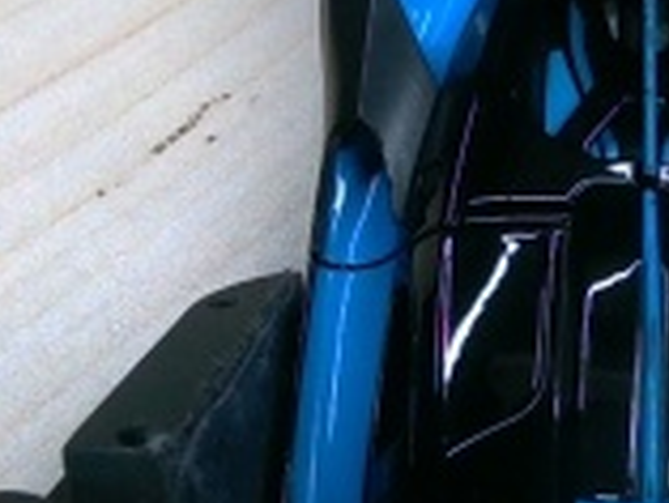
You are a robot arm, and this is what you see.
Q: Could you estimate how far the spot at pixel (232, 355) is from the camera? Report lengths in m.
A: Maybe 0.078 metres.
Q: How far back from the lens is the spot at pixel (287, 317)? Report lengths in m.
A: About 0.088 metres from the camera.
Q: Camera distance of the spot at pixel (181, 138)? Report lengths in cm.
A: 12.9 centimetres or so.
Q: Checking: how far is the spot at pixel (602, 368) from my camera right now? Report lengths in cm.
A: 7.5 centimetres from the camera.
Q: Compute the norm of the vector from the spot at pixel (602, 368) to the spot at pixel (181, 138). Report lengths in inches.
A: Looks like 2.9 inches.
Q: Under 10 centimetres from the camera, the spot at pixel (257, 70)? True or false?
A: false
